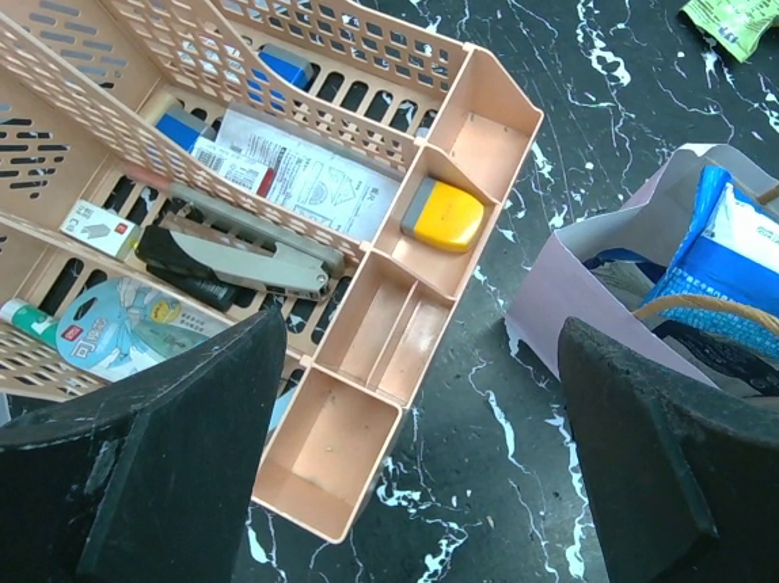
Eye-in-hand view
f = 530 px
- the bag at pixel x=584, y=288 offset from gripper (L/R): right by 6.9 centimetres
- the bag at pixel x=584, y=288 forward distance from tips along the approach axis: 5.5 centimetres
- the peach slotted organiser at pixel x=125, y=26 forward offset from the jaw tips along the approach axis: 30.4 centimetres
